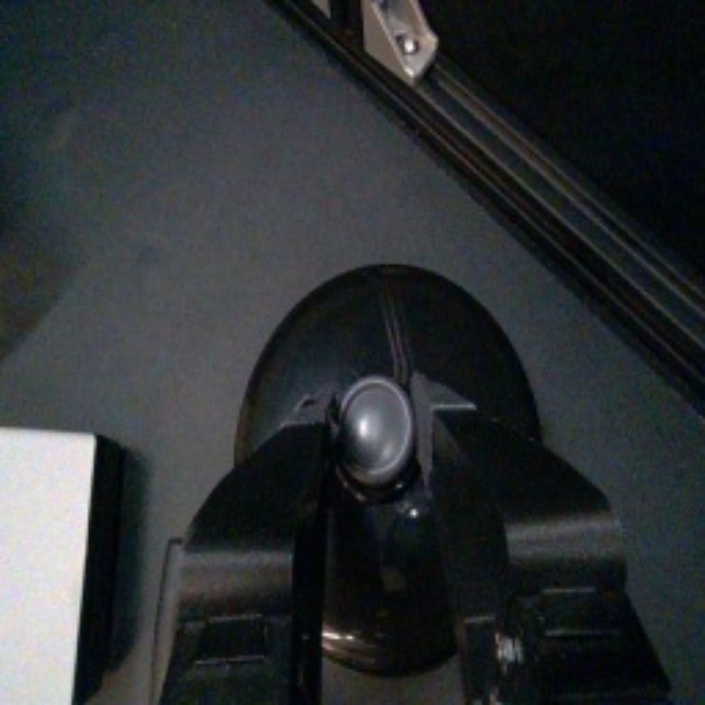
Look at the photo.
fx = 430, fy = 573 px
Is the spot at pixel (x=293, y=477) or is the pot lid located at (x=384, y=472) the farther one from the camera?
The pot lid located at (x=384, y=472).
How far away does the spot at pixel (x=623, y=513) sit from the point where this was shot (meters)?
0.164 meters.
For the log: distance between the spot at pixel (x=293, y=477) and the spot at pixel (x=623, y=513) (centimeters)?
14.1 centimeters.
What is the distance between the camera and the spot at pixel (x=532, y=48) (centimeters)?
15.6 centimeters.
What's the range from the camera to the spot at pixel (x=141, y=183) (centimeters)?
22.7 centimeters.
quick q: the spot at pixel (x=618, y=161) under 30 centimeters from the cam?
Yes.
